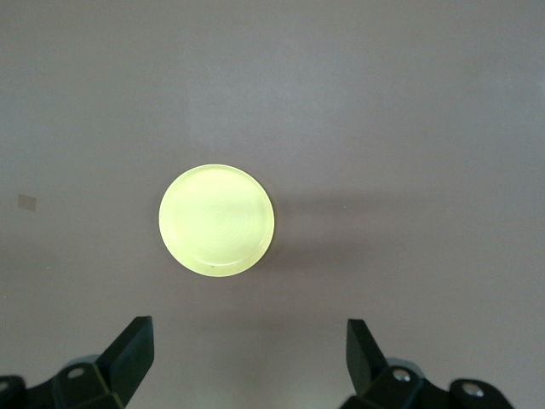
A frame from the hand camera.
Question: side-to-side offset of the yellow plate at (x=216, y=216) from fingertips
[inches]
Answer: Left by 3.2 in.

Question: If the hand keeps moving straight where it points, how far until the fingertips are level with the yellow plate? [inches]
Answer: ~15.1 in.

